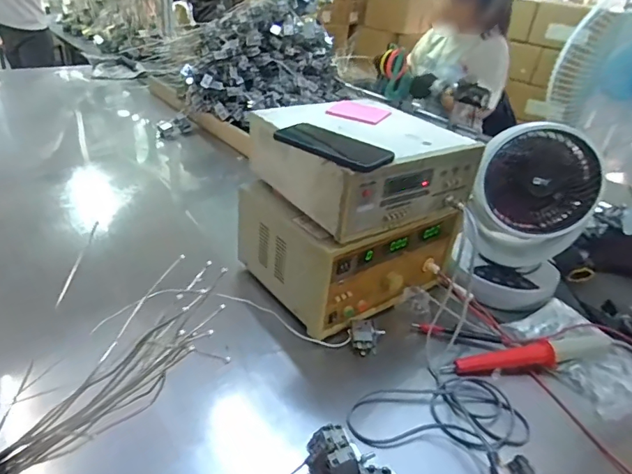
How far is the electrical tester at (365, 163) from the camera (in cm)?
74.0
